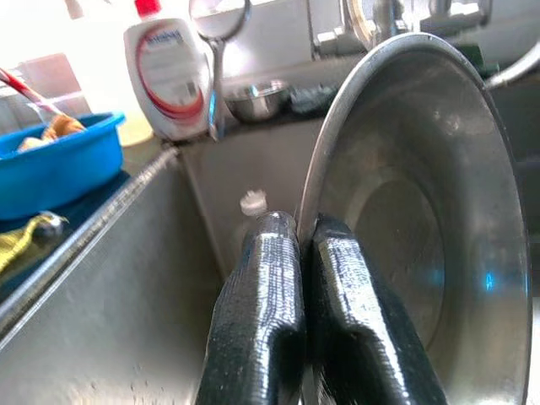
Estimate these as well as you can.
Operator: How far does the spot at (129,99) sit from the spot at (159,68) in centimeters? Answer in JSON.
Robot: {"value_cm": 7.0}
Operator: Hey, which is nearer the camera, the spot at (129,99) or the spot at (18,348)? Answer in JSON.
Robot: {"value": "spot at (18,348)"}
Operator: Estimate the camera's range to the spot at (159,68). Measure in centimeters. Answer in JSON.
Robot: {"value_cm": 38.7}
